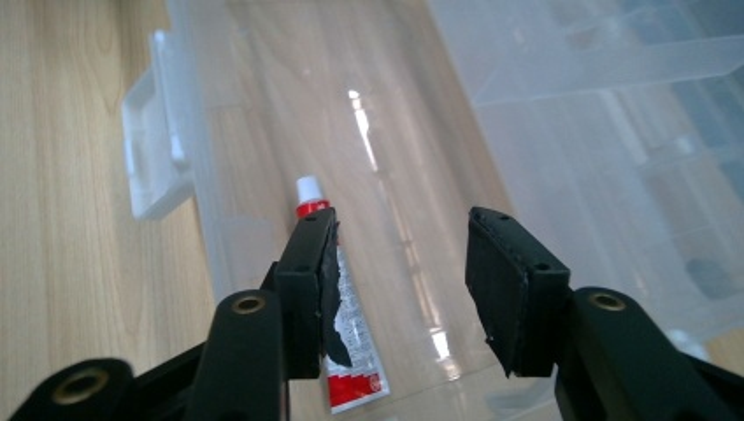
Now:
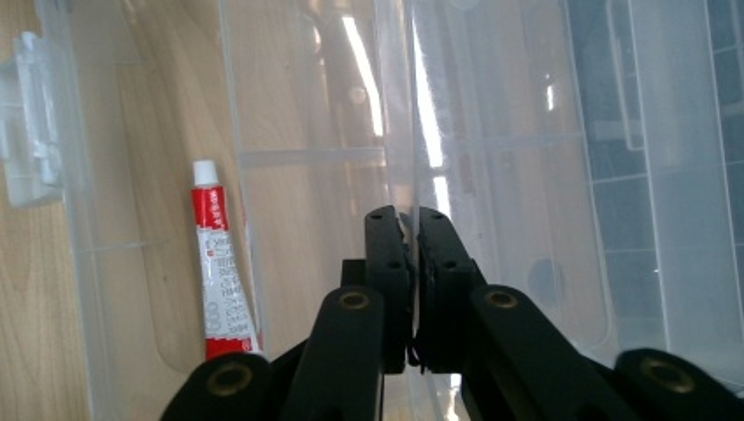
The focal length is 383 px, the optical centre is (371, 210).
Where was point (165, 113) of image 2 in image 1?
[264, 144]
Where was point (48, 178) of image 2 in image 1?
[177, 153]
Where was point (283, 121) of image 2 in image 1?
[376, 140]
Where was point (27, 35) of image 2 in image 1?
[158, 32]
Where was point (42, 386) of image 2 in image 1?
out of view
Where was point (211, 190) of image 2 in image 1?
[318, 204]
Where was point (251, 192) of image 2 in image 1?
[355, 211]
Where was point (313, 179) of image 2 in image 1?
[415, 193]
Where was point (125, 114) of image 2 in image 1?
[227, 150]
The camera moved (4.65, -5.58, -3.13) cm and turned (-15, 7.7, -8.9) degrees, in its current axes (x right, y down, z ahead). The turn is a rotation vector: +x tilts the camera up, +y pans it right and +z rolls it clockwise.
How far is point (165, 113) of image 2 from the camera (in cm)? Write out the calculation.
Match in image 1: (264, 144)
Lens distortion: small
With the camera's turn undone = (264, 144) rotated by (15, -7.7, 8.9) degrees = (215, 4)
Disparity in y = 4 − 113 = -109 px
Pixels from centre = 4 − 210 = -206 px
Depth = (focal length × move down − pixels from centre × move ahead) / disparity = (383 × (-5.58) − (-206) × (-3.13)) / (-109) = (-2137.14 − 644.78) / (-109) = -2781.92 / (-109) = 25.5 cm
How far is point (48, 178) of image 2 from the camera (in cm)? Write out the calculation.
Match in image 1: (177, 153)
Lens distortion: small
With the camera's turn undone = (177, 153) rotated by (15, -7.7, 8.9) degrees = (106, -7)
Disparity in y = -7 − 178 = -185 px
Pixels from centre = -7 − 210 = -217 px
Depth = (focal length × move down − pixels from centre × move ahead) / disparity = (383 × (-5.58) − (-217) × (-3.13)) / (-185) = (-2137.14 − 679.21) / (-185) = -2816.35 / (-185) = 15.2 cm
